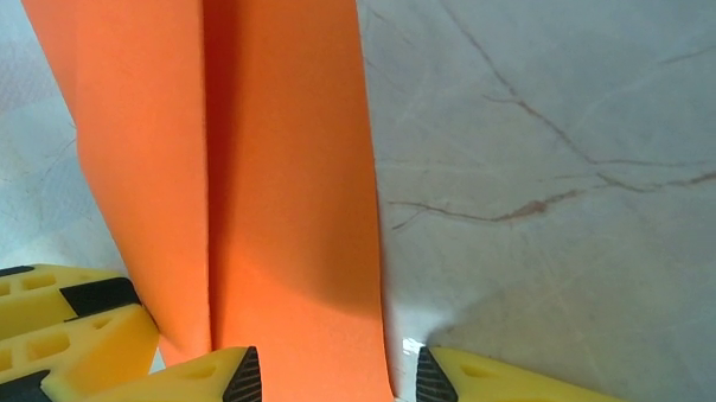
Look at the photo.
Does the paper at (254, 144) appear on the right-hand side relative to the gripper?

no

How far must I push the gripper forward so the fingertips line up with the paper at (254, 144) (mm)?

19 mm

